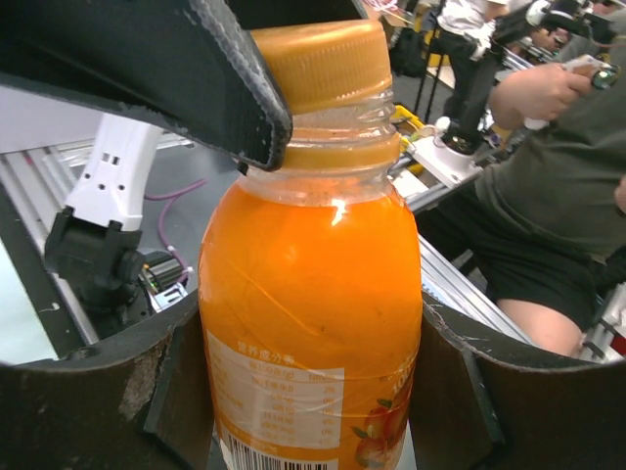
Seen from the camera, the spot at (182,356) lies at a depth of 0.092 m.
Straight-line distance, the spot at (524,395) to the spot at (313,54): 0.069 m.
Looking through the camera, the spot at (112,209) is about 0.383 m away.
